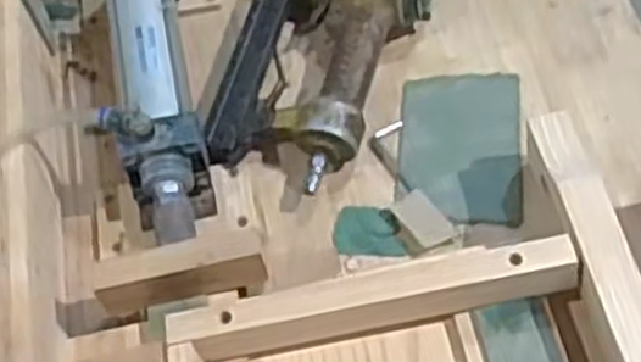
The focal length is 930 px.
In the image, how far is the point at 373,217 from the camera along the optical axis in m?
0.706

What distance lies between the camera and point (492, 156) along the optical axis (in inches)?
28.68

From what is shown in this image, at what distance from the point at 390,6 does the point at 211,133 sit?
181mm

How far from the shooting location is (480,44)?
0.787 meters

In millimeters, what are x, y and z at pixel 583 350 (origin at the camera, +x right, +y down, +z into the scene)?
(181, 116, 652)

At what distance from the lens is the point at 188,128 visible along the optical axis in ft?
2.216

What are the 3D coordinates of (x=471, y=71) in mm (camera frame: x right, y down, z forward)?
(125, -91, 774)

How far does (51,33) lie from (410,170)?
1.131ft

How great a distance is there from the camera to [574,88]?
0.760 m

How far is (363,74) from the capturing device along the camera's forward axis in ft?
2.423

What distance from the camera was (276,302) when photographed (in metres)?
0.612

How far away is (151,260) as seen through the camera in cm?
62.9

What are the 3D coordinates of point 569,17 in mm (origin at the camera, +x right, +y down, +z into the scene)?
(214, -140, 800)

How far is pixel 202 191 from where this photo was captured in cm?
71.7
